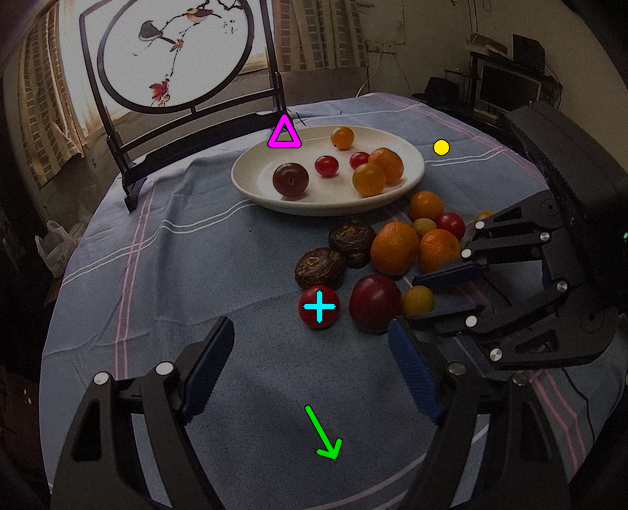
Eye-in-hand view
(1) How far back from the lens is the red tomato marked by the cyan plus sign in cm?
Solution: 16.1 centimeters
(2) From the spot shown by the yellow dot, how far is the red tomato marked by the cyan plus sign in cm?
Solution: 40.4 centimeters
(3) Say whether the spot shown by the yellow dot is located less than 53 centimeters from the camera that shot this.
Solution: yes
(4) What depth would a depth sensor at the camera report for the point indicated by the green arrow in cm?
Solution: 10.7 centimeters
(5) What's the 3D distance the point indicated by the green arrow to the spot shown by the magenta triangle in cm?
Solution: 52.1 centimeters
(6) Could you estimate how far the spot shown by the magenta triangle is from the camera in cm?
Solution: 45.3 centimeters
